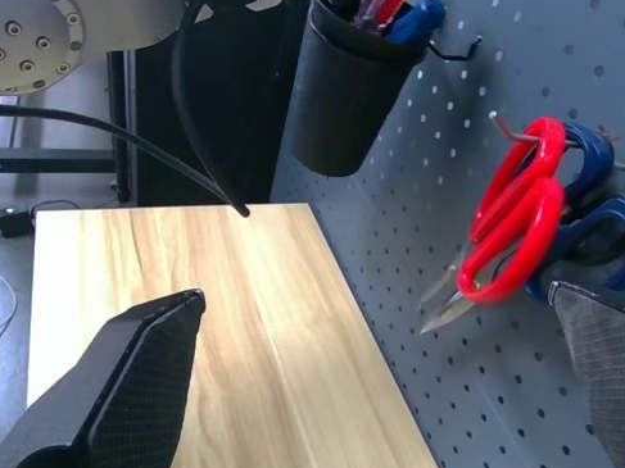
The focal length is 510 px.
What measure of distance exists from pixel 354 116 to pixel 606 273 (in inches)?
7.10

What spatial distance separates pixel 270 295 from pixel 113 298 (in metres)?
0.136

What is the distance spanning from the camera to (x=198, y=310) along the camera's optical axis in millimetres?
104

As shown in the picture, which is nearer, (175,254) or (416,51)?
(416,51)

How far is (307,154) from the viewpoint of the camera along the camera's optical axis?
368mm

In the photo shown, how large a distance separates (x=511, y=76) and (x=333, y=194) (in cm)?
27.3

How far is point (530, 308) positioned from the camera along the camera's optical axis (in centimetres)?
27.9

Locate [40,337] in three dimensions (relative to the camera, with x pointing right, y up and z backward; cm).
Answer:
(-20.8, -8.0, -39.0)

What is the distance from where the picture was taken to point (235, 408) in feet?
1.246

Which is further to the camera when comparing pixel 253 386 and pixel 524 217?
pixel 253 386

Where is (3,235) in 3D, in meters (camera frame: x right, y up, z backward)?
(-0.776, -0.004, -1.297)

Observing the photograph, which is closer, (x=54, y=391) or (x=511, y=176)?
(x=54, y=391)

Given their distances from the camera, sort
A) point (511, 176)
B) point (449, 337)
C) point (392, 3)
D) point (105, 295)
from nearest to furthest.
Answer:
point (511, 176) → point (392, 3) → point (449, 337) → point (105, 295)

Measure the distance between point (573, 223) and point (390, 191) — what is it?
20.8cm

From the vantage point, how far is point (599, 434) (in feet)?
0.281

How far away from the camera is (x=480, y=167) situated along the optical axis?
0.317 metres

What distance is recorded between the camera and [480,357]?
322 millimetres

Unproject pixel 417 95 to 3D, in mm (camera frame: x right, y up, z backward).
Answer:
(80, 104, -385)

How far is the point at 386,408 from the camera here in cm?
40.5

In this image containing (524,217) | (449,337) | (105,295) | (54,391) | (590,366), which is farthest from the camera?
(105,295)

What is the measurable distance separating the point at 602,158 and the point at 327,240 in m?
0.361

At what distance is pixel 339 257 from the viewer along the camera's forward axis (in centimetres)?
53.1

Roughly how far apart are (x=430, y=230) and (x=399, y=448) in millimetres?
169
